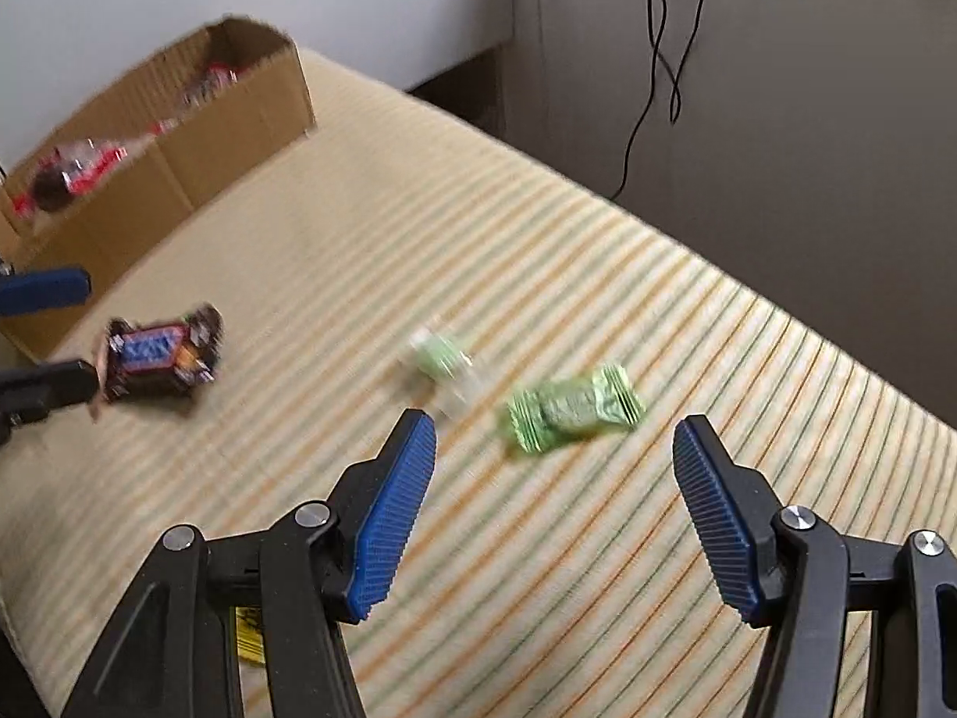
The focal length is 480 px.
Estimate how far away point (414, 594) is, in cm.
13.4
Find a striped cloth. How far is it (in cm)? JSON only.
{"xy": [553, 660], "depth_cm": 12.3}
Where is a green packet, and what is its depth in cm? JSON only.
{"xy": [553, 413], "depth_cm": 17.0}
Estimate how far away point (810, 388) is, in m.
0.179
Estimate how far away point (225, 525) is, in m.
0.138
